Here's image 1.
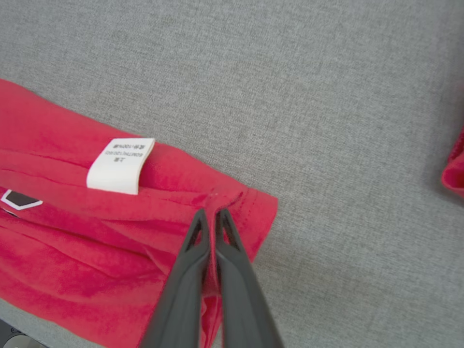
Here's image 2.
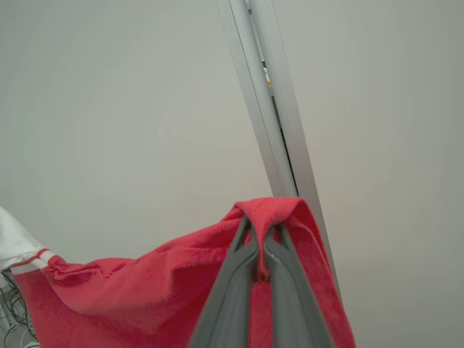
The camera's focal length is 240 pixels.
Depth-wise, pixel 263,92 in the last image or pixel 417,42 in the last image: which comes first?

pixel 417,42 in the last image

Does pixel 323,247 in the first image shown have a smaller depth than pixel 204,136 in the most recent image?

yep

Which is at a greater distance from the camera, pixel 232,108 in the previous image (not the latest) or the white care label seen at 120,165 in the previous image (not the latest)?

pixel 232,108 in the previous image (not the latest)

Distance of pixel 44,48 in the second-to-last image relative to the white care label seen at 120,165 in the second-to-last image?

0.122 m

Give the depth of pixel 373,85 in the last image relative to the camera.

0.287 m

